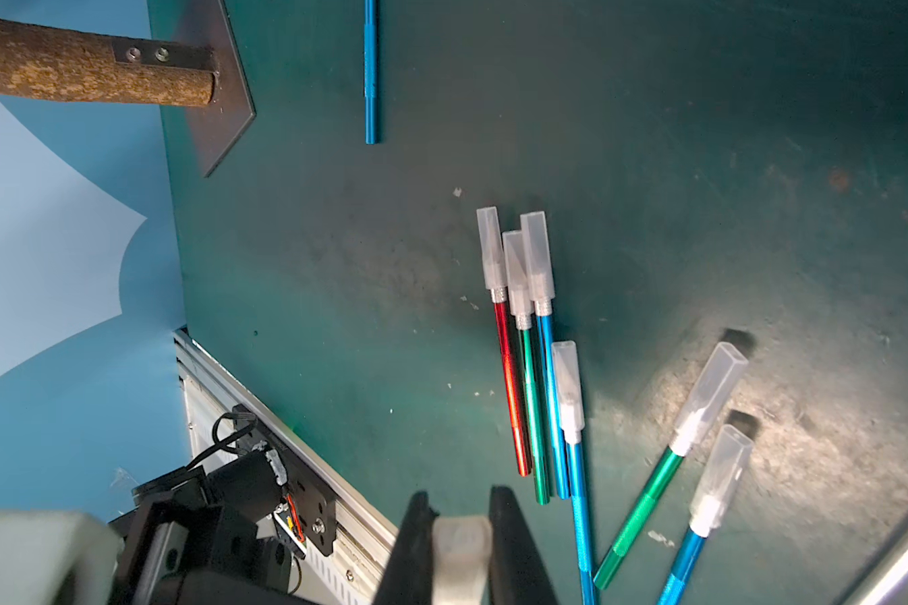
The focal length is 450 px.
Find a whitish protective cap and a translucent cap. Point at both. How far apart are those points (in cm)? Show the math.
Whitish protective cap: at (728, 462), depth: about 17.8 cm
Translucent cap: at (728, 363), depth: about 17.1 cm
Gap in the image plane: about 3.8 cm
Depth gap = 17.8 - 17.1 = 0.7 cm
Straight-line distance = sqrt(gap in the image plane^2 + depth gap^2) = sqrt(3.8^2 + 0.7^2) = 3.9 cm
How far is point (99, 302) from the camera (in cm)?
58.9
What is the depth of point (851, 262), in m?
0.15
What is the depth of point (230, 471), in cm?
43.7
